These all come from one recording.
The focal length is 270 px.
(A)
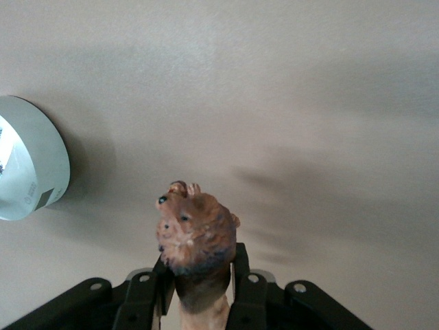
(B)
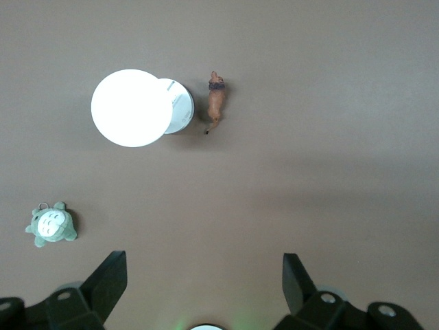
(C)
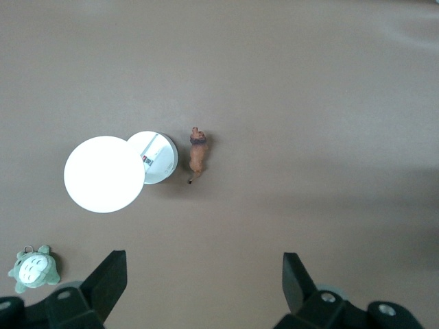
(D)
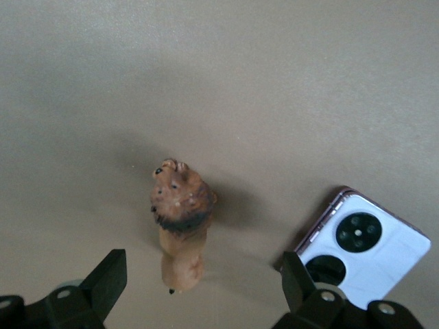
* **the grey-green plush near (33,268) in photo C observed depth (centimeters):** 60
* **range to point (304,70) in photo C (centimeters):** 58
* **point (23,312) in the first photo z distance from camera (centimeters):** 37
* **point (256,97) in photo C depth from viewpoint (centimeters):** 59
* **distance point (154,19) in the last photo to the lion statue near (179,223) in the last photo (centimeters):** 13
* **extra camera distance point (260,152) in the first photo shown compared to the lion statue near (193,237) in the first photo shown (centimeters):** 10
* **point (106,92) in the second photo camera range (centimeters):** 38
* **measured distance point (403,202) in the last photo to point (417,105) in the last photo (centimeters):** 7
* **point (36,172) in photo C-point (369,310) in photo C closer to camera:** point (369,310) in photo C
